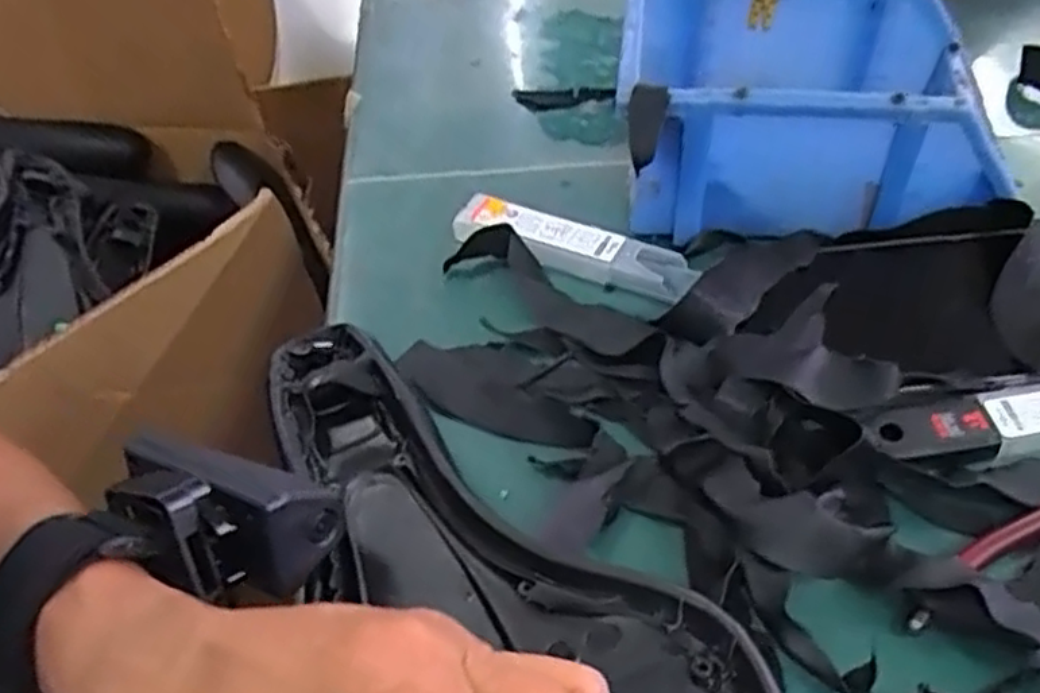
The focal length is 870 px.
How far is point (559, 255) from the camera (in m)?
0.40
